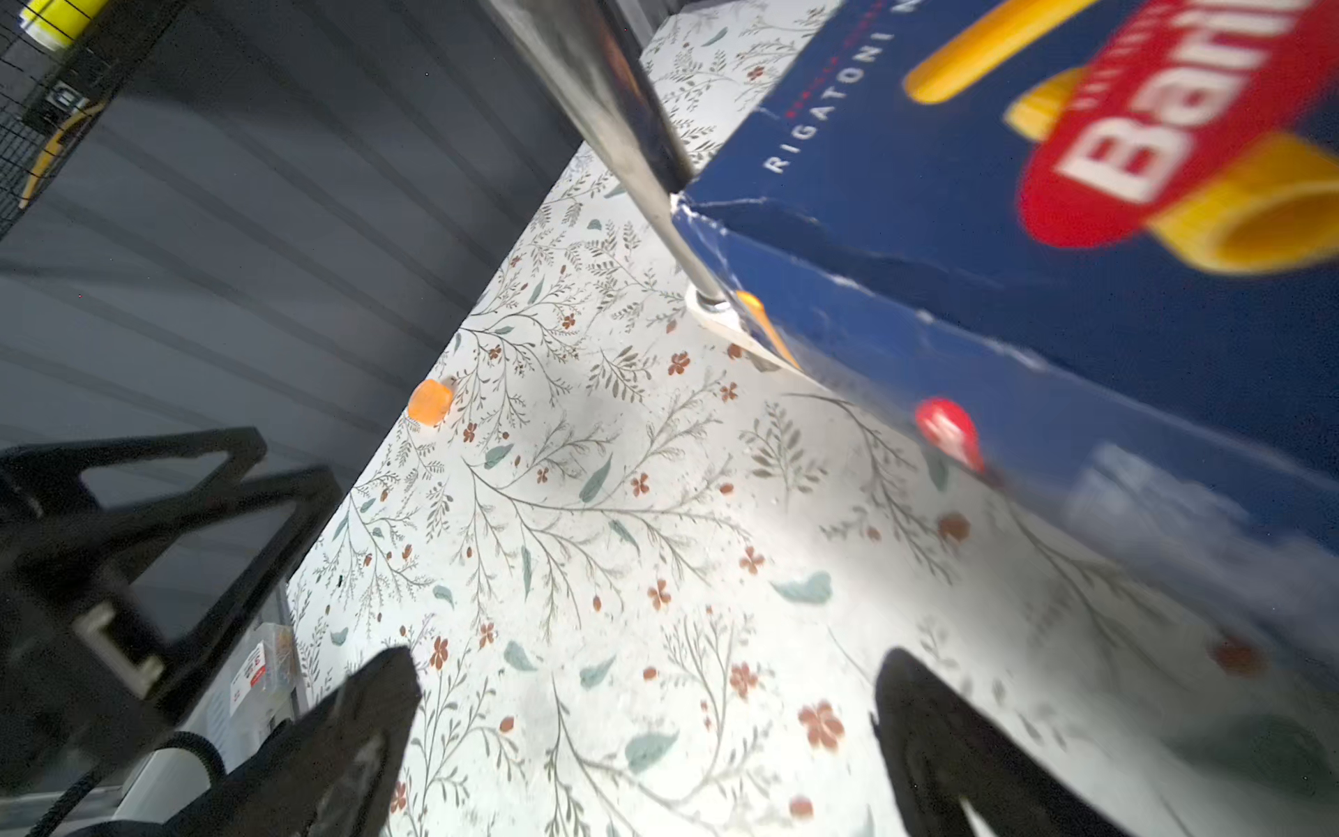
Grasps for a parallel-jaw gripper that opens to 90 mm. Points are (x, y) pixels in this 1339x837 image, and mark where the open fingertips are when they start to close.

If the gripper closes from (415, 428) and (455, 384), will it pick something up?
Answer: Yes

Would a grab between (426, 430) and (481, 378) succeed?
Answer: No

